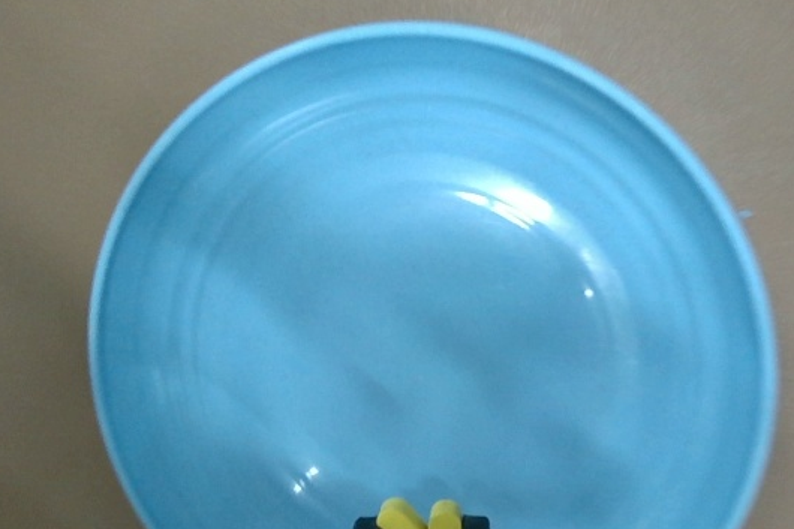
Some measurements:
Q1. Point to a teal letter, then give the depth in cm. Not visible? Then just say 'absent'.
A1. absent

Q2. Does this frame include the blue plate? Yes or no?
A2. Yes.

